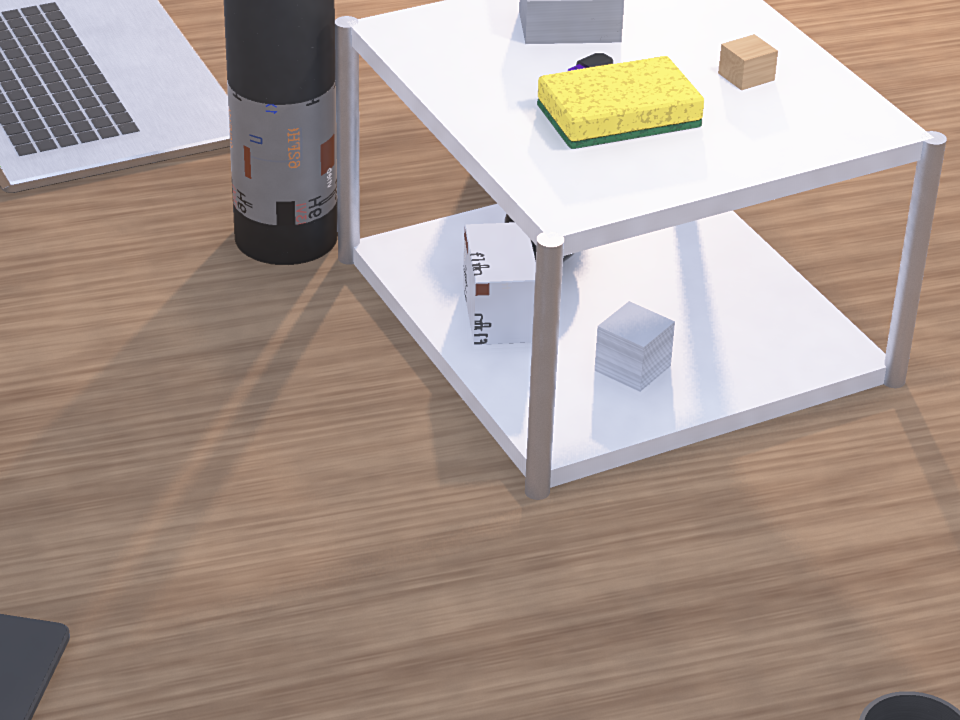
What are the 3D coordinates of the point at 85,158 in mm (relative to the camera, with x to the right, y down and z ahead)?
(-348, -178, 2036)

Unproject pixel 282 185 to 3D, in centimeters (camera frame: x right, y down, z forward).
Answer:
(-16.1, -14.3, 188.5)

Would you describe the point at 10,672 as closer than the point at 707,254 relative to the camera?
Yes

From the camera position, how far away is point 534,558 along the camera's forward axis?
164.5 cm

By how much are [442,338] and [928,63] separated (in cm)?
67.6

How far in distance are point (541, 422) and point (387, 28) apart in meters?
0.357

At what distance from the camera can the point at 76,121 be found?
208.6 centimetres

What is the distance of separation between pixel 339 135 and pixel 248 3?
13.5 cm

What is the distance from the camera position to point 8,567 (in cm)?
162.3

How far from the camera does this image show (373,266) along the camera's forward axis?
1.904 metres

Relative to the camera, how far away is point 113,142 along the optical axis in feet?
6.755

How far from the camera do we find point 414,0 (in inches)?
91.05

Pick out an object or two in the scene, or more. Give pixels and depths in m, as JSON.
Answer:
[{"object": "box", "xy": [499, 283], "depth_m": 1.786}, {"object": "sponge", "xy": [620, 102], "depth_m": 1.670}]

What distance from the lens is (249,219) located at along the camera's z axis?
1.916 meters

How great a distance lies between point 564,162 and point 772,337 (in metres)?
0.284

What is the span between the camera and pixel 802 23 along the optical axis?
7.529ft

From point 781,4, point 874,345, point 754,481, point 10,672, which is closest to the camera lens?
point 10,672
